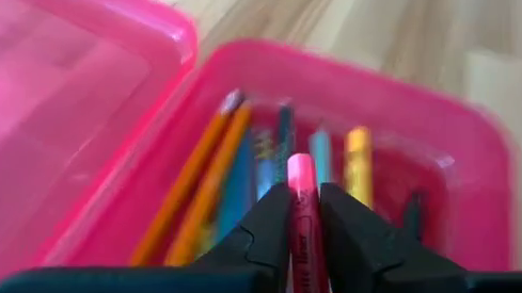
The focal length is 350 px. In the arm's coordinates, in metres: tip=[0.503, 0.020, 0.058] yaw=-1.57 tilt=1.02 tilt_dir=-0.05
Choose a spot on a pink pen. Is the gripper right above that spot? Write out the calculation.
Pink pen: at (302, 226)
Going straight down, the gripper lands at: (309, 201)
Gap right in the image ≈ -0.005 m
Gap up in the image ≈ -0.016 m
Image right, in the arm's axes = (cos(yaw), sin(yaw)) = (cos(-1.57), sin(-1.57)) = (0.001, -1.000)
Image up, in the arm's axes = (-sin(yaw), cos(yaw)) = (1.000, 0.001)
Move = gap right × image right + gap up × image up = -0.005 × (0.001, -1.000) + (-0.016) × (1.000, 0.001) = (-0.016, 0.005) m
Target = tip + move = (0.503, 0.020) + (-0.016, 0.005) = (0.487, 0.025) m
Distance to move = √((-0.016)² + 0.005²) = 0.017 m
Lined up (within 0.02 m)? 0.017 < 0.02, so yes
